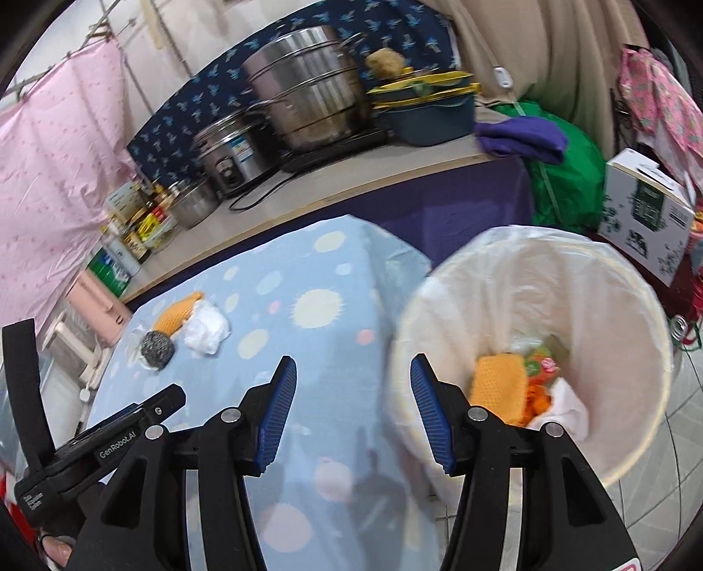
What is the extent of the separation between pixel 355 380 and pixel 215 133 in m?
0.807

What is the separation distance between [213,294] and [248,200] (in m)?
0.359

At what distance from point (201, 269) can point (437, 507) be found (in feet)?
2.096

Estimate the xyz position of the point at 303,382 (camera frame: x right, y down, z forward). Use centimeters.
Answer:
(-4.9, 8.5, 25.5)

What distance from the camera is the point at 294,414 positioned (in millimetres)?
232

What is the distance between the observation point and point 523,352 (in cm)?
31.9

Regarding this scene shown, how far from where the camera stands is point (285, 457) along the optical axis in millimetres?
203

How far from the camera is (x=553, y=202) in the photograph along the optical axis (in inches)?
20.20

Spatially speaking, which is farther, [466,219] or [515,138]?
[466,219]

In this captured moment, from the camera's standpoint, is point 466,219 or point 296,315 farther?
point 466,219

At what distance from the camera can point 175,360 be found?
355 millimetres

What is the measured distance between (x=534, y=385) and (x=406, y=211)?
0.442 m

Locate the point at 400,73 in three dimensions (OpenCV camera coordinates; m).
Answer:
(0.127, -0.598, 0.545)

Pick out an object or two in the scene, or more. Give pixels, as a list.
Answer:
- white-lined bin [624,395]
- carton [646,215]

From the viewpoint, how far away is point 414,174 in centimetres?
43.0

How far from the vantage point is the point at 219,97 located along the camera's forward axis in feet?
2.406

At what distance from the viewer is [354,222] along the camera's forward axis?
0.441m

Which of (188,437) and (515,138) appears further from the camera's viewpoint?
(515,138)
